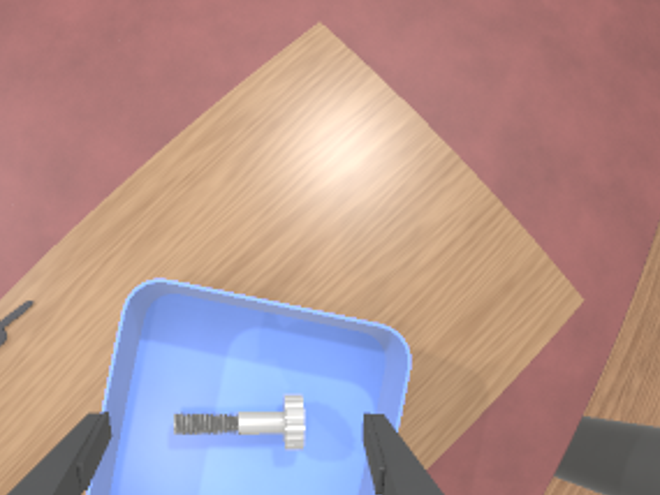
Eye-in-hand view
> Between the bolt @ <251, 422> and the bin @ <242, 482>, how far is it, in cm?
About 5.4 centimeters.
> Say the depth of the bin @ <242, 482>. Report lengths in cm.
40.4 centimeters, roughly.
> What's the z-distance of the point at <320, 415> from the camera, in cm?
The point at <320, 415> sits about 42.0 centimeters away.
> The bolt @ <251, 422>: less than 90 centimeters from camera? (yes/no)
yes
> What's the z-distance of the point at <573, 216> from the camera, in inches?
About 18.8 inches.
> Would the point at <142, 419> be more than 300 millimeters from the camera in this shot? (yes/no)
yes
